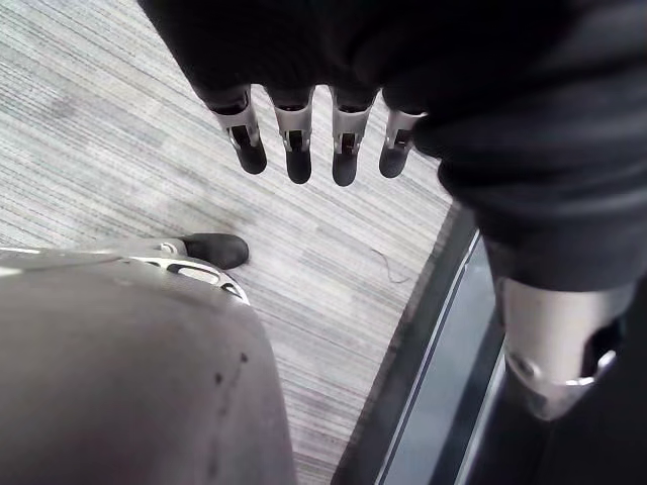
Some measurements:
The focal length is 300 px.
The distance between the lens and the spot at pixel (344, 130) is 16.3 centimeters.
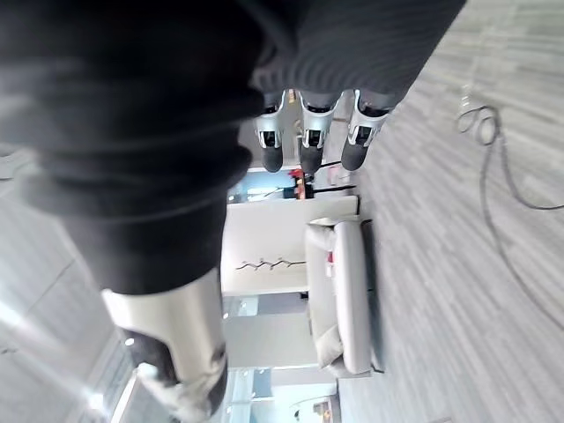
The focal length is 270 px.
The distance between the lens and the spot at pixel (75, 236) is 6.4 centimeters.
